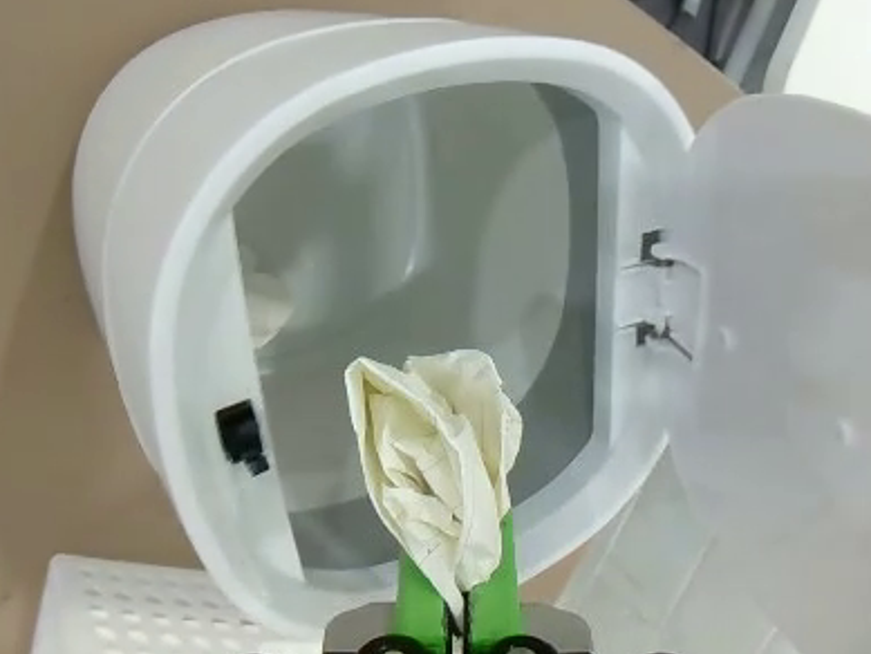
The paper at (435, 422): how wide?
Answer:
Best guess: 2.2cm.
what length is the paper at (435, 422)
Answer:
My estimate is 3.7cm.
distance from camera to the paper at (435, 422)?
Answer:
It's 12.2cm away.
